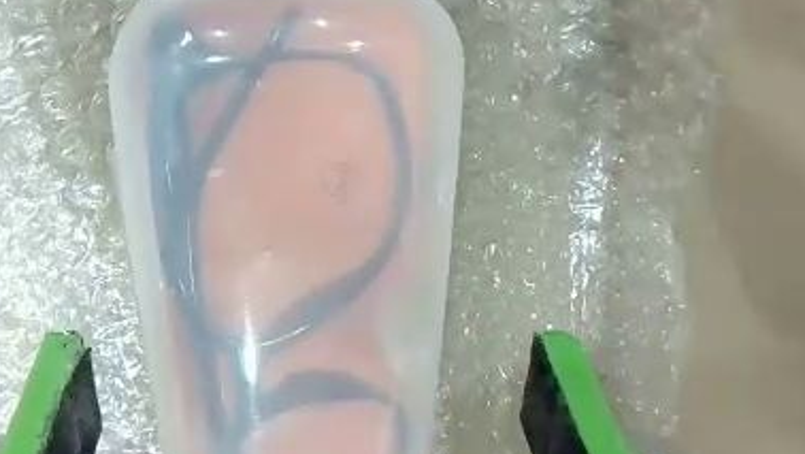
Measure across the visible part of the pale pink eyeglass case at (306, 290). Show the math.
Actual size: about 6.0 cm
Edges: (137, 290), (444, 290)
Size in the image = 444 - 137 = 307 px
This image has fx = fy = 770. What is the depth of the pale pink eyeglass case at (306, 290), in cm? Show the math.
Depth = focal length * actual size / size in the image = 770 * 6.0 / 307 = 15.0 cm
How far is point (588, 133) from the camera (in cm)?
14.9
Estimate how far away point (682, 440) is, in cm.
16.8
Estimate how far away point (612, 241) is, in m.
0.159
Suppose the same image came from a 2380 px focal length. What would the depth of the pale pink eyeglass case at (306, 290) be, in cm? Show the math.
Depth = focal length * actual size / size in the image = 2380 * 6.0 / 307 = 46.5 cm
